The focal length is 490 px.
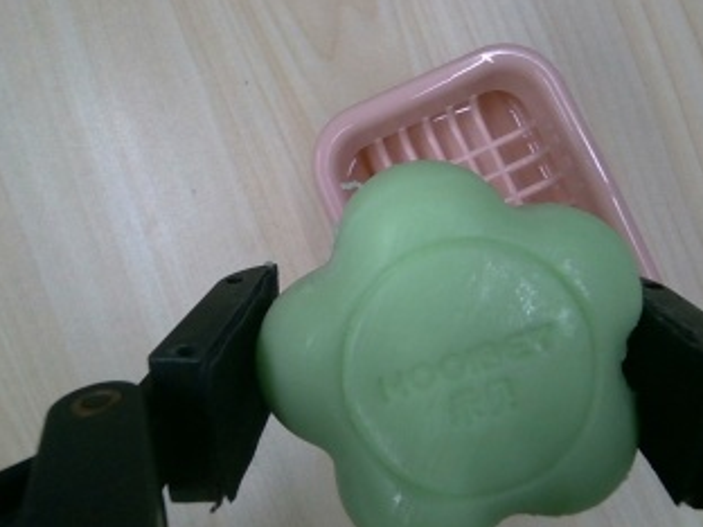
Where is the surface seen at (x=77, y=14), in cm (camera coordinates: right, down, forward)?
(-10.3, -9.4, 19.0)

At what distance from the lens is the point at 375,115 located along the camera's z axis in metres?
0.149

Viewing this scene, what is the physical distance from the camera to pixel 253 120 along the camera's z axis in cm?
18.5

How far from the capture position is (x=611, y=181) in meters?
0.145

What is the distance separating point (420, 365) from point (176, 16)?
0.581ft

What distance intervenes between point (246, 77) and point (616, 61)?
139 millimetres

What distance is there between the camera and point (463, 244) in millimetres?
68

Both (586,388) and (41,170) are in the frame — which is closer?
(586,388)

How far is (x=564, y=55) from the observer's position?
0.583 ft

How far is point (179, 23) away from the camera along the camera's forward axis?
188 millimetres

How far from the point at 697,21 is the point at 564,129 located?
87 mm

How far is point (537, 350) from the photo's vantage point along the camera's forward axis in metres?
0.067

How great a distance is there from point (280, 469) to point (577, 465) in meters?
0.134

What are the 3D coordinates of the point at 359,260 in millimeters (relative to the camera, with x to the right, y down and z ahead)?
(1, 0, 72)

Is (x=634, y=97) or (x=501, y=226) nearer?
(x=501, y=226)

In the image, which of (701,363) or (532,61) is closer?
(701,363)

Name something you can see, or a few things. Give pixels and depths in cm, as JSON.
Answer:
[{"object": "green flower-shaped soap", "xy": [451, 363], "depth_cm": 6.8}, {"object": "pink soap dish", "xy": [541, 86], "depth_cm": 14.6}]

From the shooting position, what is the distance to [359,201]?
0.248ft
